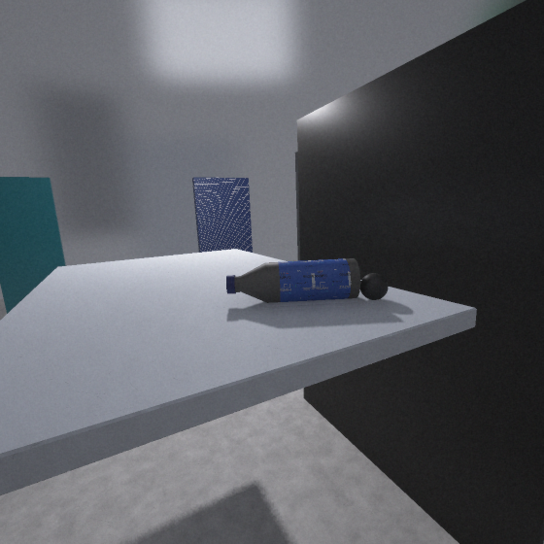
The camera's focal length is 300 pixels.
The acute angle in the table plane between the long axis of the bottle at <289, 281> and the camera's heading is 88 deg.
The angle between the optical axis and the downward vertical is 79 deg.
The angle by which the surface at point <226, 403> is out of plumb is 0 deg.
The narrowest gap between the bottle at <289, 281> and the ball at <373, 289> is 0.5 cm.
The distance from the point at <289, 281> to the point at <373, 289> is 12.9 cm.
